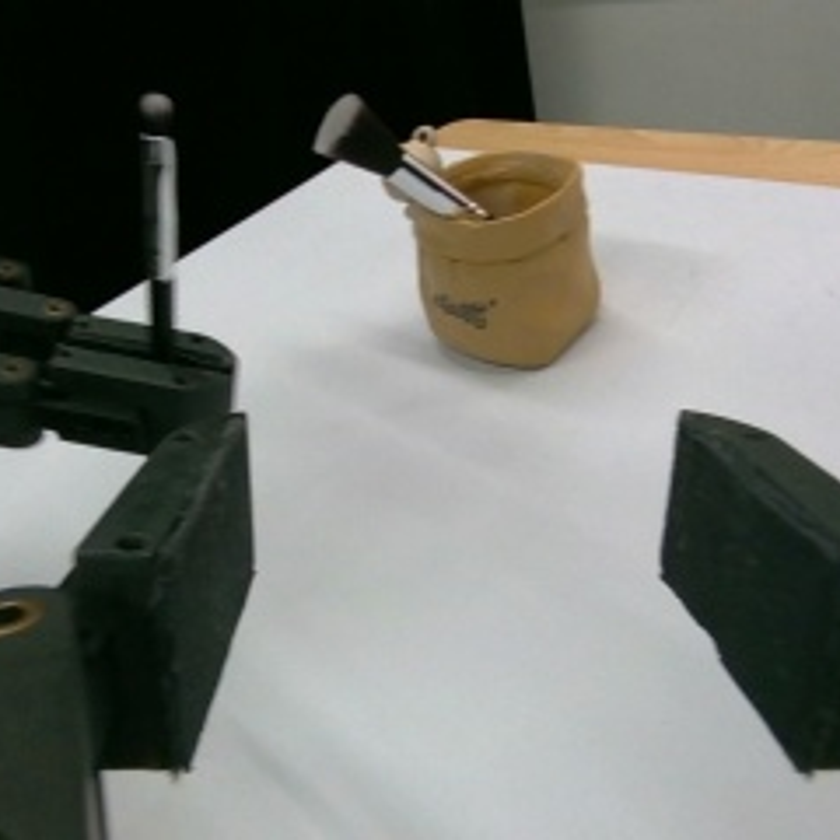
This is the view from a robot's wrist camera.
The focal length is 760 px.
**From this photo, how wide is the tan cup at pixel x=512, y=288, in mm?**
76 mm

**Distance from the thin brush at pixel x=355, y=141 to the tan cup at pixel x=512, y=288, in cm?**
8.9 cm

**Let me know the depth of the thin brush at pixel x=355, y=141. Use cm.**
29.2 cm

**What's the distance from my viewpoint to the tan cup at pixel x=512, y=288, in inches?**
12.8 in

